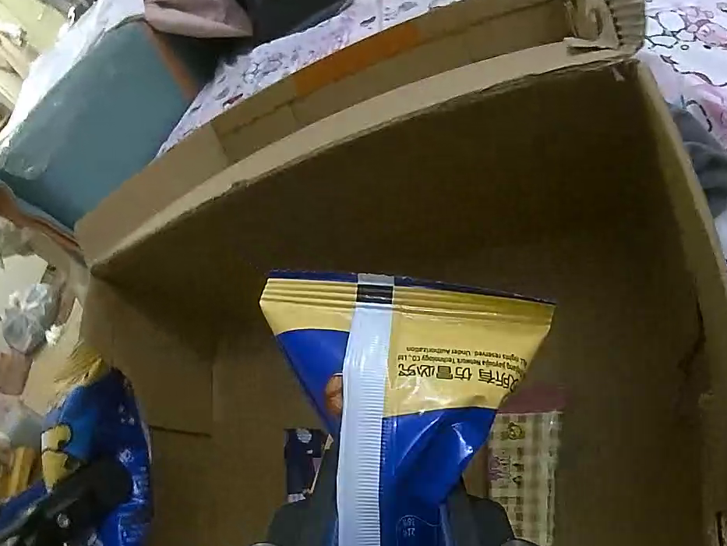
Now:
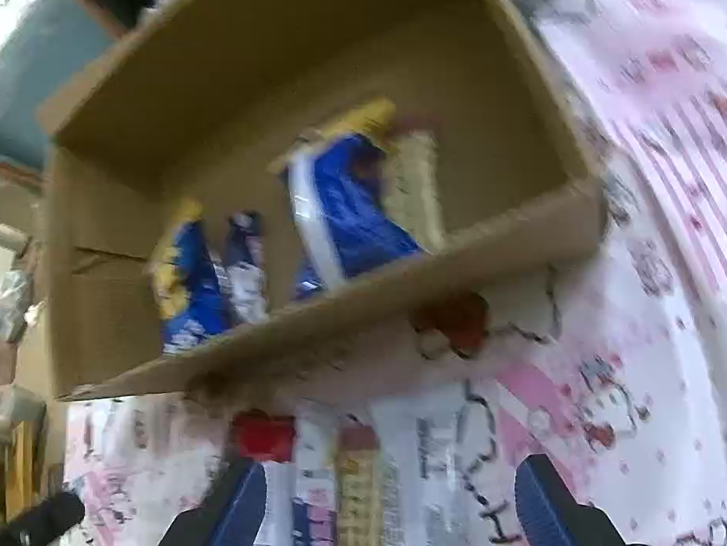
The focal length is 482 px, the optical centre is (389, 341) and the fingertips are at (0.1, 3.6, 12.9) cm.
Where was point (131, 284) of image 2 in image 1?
[173, 463]
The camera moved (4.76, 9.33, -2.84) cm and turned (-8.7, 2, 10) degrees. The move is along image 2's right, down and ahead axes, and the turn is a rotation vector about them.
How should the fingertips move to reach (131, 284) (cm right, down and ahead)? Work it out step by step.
In image 1: (173, 463)
Lens distortion: too large to triangulate
Depth ≈ 29.2 cm
Right of the camera ≈ -17.5 cm
Down from the camera ≈ -3.9 cm
Offset = (right, down, depth) − fingertips = (-17.5, -3.9, 29.2) − (0.1, 3.6, 12.9) = (-17.6, -7.5, 16.3) cm
Is that point where the fingertips would close? no
